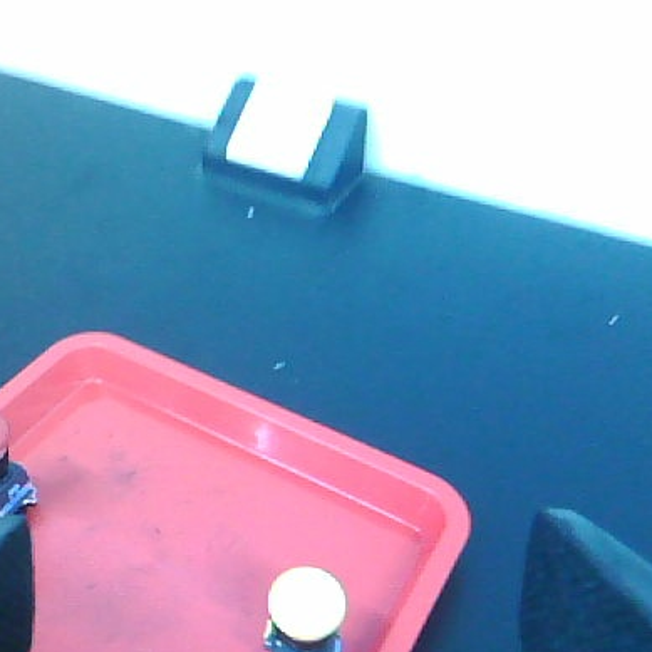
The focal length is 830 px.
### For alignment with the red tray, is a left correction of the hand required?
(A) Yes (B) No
A

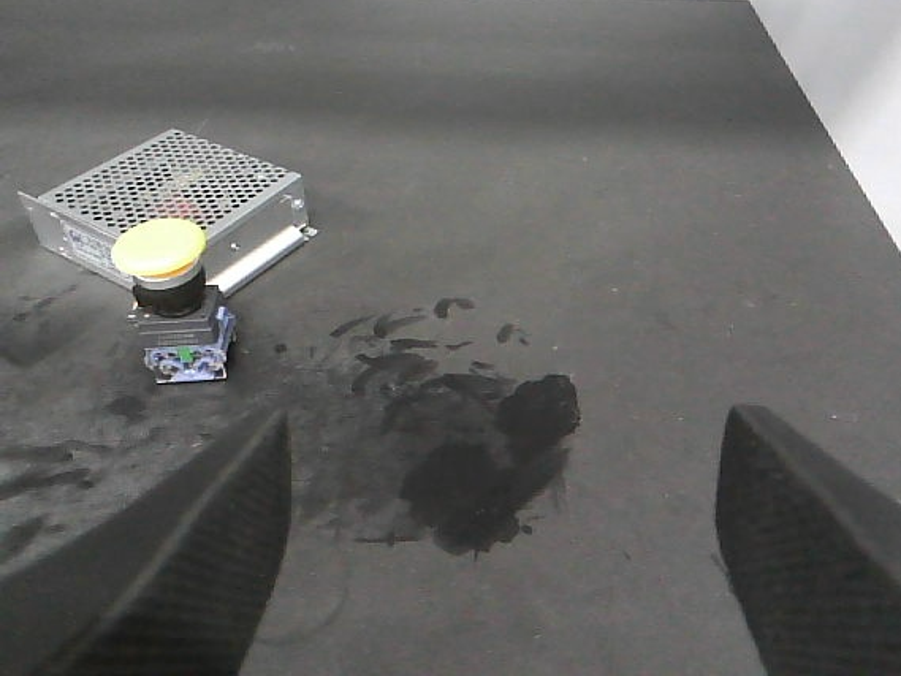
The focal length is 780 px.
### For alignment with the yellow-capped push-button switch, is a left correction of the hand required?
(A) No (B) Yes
B

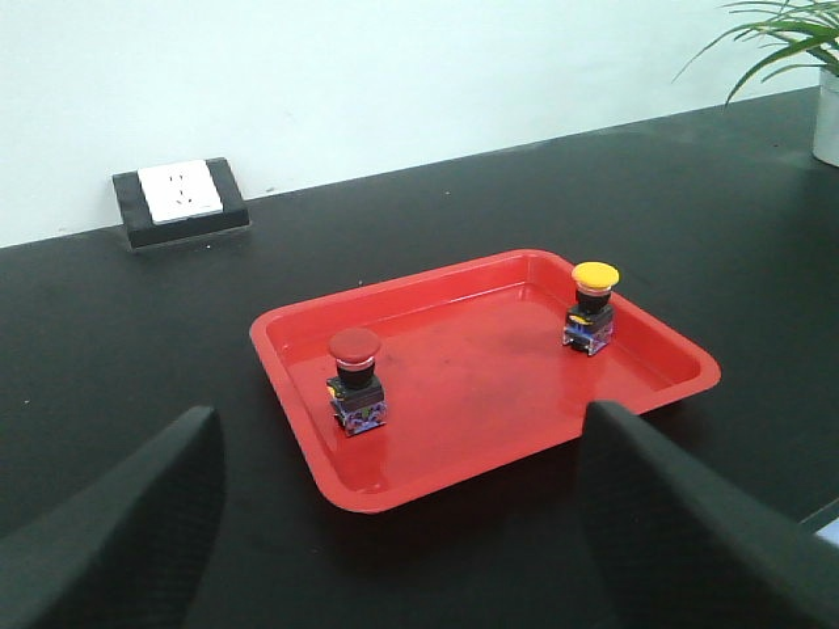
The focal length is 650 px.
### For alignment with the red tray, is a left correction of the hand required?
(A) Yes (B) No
B

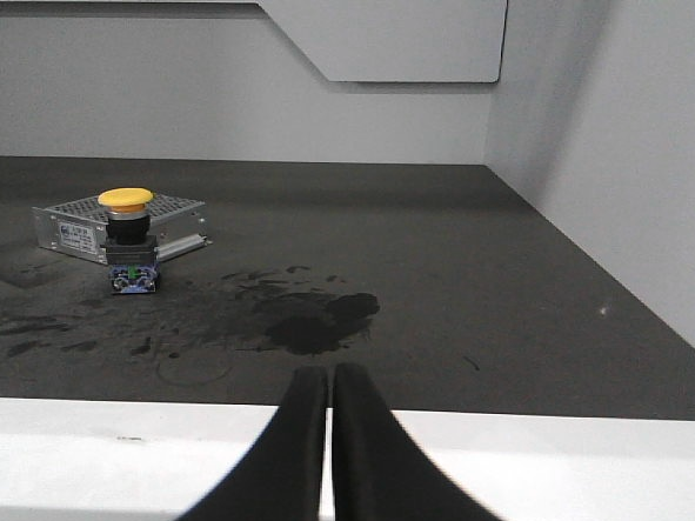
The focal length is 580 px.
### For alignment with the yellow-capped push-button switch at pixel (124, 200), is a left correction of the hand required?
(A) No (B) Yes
B

